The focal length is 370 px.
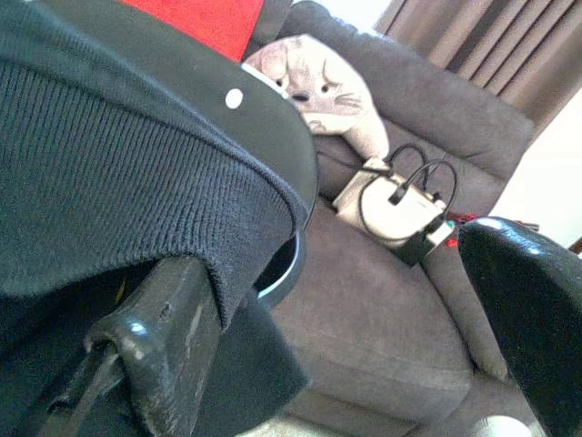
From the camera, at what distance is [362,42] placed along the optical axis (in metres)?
1.058

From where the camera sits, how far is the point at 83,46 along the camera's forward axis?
8.5cm

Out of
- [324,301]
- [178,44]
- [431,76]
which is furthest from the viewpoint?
[431,76]

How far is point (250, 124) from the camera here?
18.37 inches

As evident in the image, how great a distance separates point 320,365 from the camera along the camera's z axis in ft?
2.376

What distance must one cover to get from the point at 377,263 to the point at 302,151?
47.6 cm

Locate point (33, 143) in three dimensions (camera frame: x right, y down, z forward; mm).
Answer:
(-59, -16, 82)

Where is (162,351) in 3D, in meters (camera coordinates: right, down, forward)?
(-0.020, 0.021, 0.055)

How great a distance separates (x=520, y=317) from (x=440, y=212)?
0.929 m

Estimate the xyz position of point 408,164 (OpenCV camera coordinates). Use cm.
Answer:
(33.6, -14.6, 108.1)

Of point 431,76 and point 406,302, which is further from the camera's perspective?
point 431,76

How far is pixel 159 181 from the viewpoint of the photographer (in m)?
0.085

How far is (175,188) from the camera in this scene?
84mm

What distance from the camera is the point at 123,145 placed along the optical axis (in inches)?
3.35

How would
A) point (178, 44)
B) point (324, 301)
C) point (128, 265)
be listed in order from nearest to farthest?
point (128, 265), point (178, 44), point (324, 301)

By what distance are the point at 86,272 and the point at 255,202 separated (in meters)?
0.043

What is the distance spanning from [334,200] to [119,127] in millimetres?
949

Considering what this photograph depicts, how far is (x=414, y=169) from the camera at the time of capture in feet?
3.550

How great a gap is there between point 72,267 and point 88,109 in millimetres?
36

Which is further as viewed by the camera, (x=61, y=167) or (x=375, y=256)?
(x=375, y=256)

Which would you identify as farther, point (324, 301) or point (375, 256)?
point (375, 256)

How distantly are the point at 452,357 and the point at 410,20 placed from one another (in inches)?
43.19

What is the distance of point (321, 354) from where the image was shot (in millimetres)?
712
